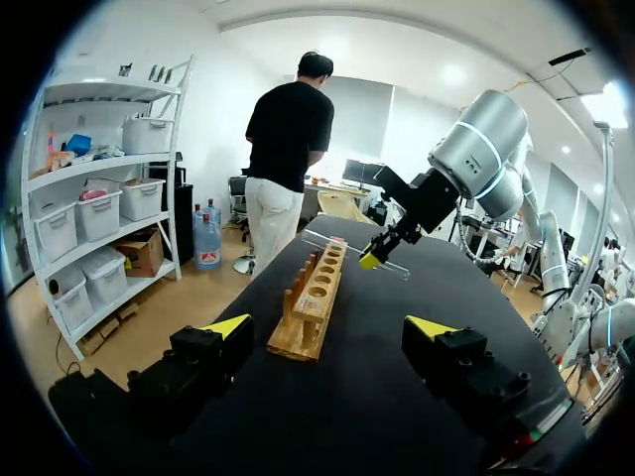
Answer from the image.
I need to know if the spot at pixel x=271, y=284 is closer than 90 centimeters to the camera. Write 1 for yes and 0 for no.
1
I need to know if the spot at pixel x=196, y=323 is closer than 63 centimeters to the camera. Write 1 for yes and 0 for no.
0
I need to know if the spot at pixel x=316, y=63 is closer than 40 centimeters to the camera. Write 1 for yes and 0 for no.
0
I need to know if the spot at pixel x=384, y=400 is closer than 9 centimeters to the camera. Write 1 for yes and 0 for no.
0
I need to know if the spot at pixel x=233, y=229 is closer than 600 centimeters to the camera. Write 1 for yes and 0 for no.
1
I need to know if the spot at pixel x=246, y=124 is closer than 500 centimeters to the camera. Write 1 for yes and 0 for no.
1
